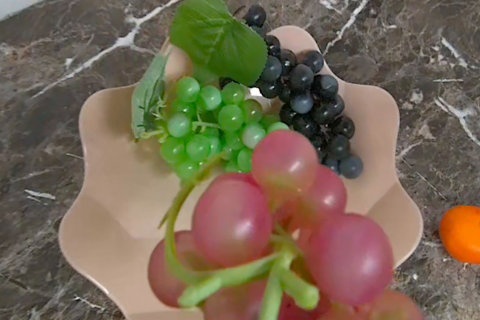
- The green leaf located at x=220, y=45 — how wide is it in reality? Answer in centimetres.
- Roughly 7.5 cm.
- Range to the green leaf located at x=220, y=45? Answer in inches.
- 13.2 in or so.
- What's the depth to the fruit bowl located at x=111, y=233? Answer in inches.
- I'd say 12.8 in.
